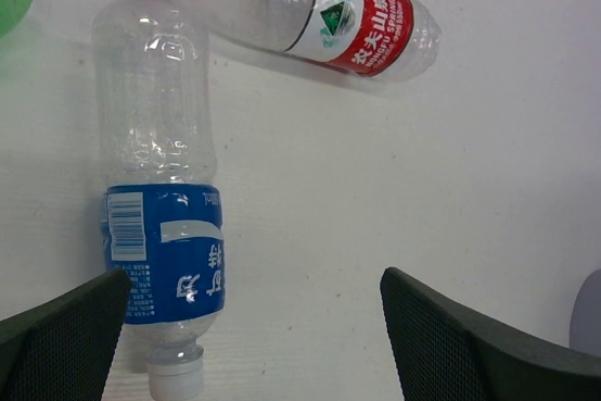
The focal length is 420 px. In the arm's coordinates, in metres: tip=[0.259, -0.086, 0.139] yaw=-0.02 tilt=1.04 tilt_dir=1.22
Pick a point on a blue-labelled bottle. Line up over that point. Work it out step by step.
Blue-labelled bottle: at (162, 234)
Where the gripper would land: (183, 289)
Gap right in the image ≈ -0.012 m
Gap up in the image ≈ 0.027 m
Image right, in the arm's axes = (cos(yaw), sin(yaw)) = (cos(-0.02), sin(-0.02)) = (1.000, -0.020)
Image up, in the arm's axes = (-sin(yaw), cos(yaw)) = (0.020, 1.000)
Move = gap right · image right + gap up · image up = -0.012 · (1.000, -0.020) + 0.027 · (0.020, 1.000) = (-0.011, 0.027) m
Target = tip + move = (0.259, -0.086) + (-0.011, 0.027) = (0.248, -0.059) m
Distance to move = √((-0.011)² + 0.027²) = 0.029 m
Lined up before the move (within 0.02 m)? 0.029 ≥ 0.02, so no
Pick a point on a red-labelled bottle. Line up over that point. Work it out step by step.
Red-labelled bottle: at (321, 16)
Where the gripper would land: (183, 289)
Gap right in the image ≈ 0.084 m
Gap up in the image ≈ 0.171 m
Image right, in the arm's axes = (cos(yaw), sin(yaw)) = (cos(-0.02), sin(-0.02)) = (1.000, -0.020)
Image up, in the arm's axes = (-sin(yaw), cos(yaw)) = (0.020, 1.000)
Move = gap right · image right + gap up · image up = 0.084 · (1.000, -0.020) + 0.171 · (0.020, 1.000) = (0.087, 0.169) m
Target = tip + move = (0.259, -0.086) + (0.087, 0.169) = (0.346, 0.083) m
Distance to move = √(0.087² + 0.169²) = 0.190 m
Lined up before the move (within 0.02 m)? 0.190 ≥ 0.02, so no
